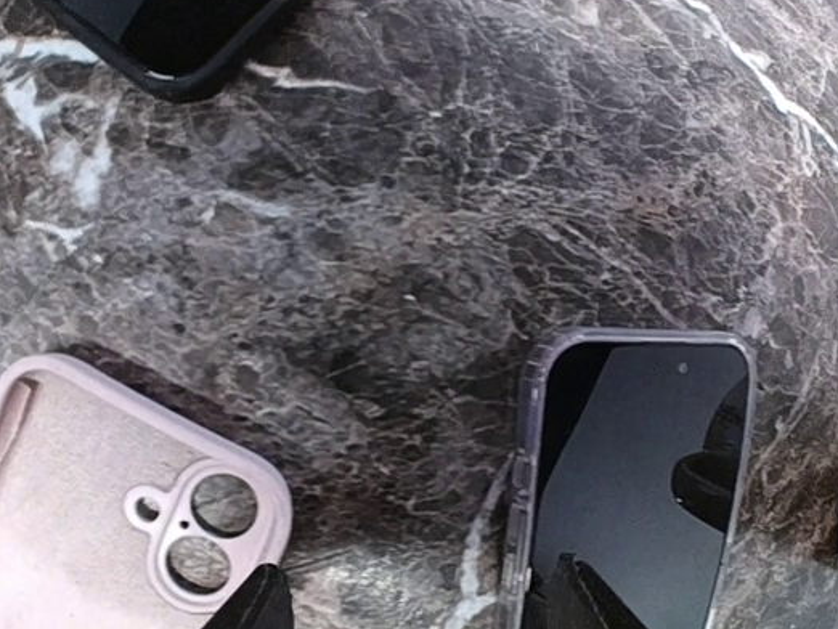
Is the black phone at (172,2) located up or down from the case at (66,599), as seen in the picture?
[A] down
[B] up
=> [B] up
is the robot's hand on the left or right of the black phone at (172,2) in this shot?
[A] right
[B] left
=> [A] right
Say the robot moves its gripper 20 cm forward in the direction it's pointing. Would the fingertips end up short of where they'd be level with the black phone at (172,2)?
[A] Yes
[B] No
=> [B] No
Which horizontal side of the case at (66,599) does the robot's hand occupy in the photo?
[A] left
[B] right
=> [B] right
